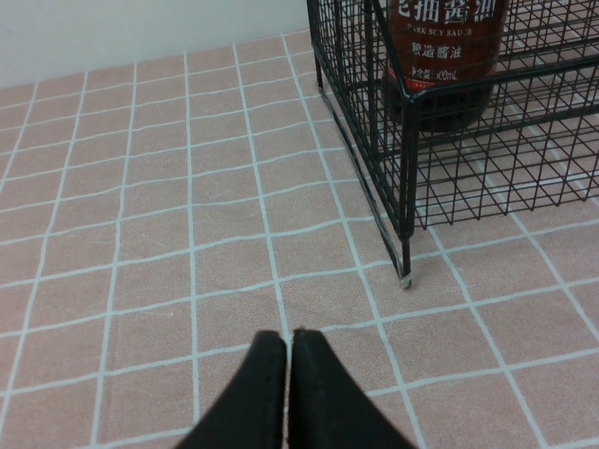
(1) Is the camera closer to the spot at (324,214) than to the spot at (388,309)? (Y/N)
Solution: N
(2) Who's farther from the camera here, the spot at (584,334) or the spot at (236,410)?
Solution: the spot at (584,334)
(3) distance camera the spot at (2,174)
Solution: 477 millimetres
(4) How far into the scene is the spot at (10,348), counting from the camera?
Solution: 336 millimetres
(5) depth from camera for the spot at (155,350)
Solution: 326 millimetres
